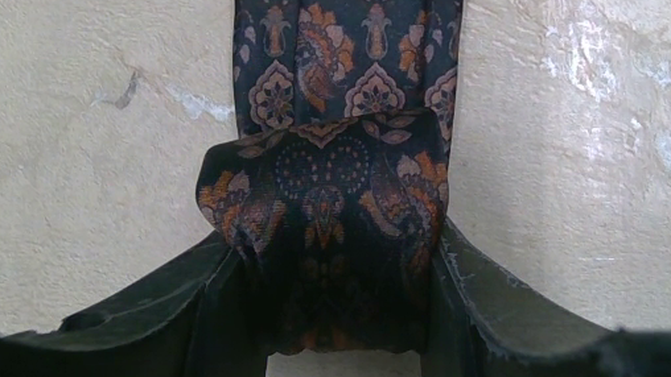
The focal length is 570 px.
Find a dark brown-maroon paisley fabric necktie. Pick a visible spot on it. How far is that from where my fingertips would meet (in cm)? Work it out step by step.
Where the fingertips would meet: at (347, 208), depth: about 14.8 cm
Dark brown-maroon paisley fabric necktie: at (320, 190), depth: about 11.2 cm
Forward = object depth - fingertip depth = 11.2 - 14.8 = -3.6 cm
Right of the fingertips: about -0.4 cm
Down from the fingertips: about -0.9 cm
Distance = sqrt(forward^2 + right^2 + down^2) = sqrt((-3.6)^2 + (-0.4)^2 + (-0.9)^2) = 3.7 cm
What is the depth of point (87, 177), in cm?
15.8
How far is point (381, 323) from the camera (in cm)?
11.3
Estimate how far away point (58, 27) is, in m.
0.163
